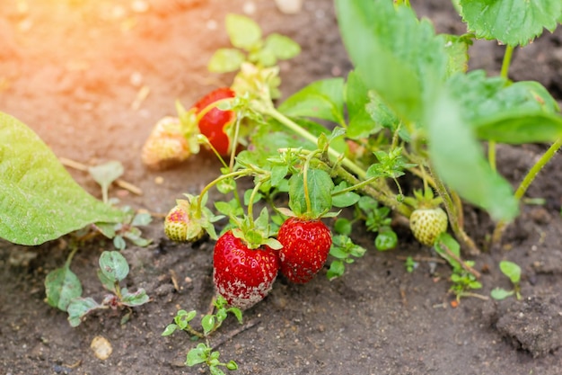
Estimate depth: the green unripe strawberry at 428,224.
47.0 cm

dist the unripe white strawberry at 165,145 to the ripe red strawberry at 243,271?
10.6 cm

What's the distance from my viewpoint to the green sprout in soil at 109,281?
45.5 cm

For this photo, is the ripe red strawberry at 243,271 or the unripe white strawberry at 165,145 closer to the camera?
the ripe red strawberry

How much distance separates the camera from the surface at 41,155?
46.9 cm

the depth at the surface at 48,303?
46.1 cm

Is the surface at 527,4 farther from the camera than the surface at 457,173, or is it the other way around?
the surface at 527,4

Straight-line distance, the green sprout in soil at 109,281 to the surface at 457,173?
19.7 cm

